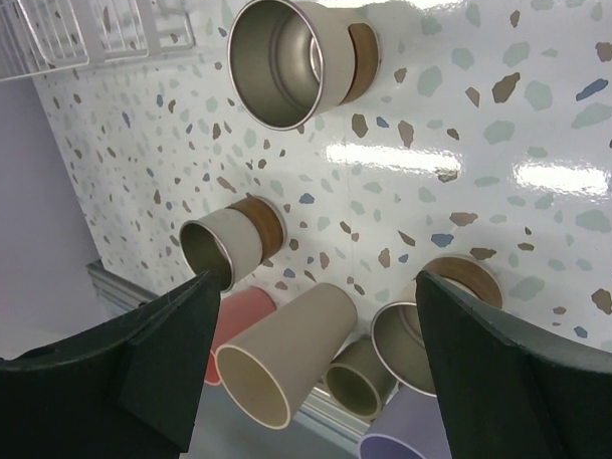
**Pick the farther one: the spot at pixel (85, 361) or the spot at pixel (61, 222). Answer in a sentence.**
It would be the spot at pixel (61, 222).

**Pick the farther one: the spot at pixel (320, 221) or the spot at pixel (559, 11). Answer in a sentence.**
It would be the spot at pixel (320, 221).

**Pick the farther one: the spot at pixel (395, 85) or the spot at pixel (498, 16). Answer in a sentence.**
It would be the spot at pixel (395, 85).

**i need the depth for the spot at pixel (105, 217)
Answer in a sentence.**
The camera is 0.699 m from the spot at pixel (105, 217).

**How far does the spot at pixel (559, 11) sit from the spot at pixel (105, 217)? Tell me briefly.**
Straight line: 0.699 m.

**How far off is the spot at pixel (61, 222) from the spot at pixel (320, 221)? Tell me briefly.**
Estimated: 0.626 m.

